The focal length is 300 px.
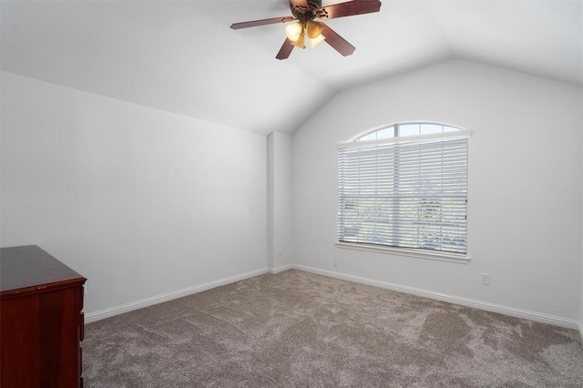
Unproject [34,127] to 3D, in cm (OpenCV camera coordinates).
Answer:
(-228, -58, 264)

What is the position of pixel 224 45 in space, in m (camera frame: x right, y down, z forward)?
(-0.66, -1.45, 2.93)

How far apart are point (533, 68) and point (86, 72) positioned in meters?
4.19

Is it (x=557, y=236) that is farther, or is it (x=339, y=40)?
(x=557, y=236)

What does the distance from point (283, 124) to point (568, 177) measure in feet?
11.3

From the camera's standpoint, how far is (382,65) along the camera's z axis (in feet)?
11.8

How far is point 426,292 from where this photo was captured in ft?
12.1

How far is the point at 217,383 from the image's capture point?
6.56 ft

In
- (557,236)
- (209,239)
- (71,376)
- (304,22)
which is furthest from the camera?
(209,239)

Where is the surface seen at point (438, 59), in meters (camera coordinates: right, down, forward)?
(1.72, -1.57, 3.49)

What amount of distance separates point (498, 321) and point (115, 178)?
13.7 ft

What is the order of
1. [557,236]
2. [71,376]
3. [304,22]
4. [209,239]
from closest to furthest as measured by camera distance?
[71,376], [304,22], [557,236], [209,239]

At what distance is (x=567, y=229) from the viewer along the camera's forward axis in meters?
2.86

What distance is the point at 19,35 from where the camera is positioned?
7.46ft

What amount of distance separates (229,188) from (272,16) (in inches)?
92.9

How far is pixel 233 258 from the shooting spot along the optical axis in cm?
434

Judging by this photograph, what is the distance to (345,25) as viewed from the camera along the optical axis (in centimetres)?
273

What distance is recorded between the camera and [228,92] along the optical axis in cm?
361

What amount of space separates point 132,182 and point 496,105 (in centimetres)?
405

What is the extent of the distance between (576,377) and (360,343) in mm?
1468

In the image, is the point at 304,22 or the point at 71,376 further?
the point at 304,22

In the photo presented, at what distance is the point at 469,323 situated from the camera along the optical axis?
2.92 m

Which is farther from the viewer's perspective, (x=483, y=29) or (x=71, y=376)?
(x=483, y=29)
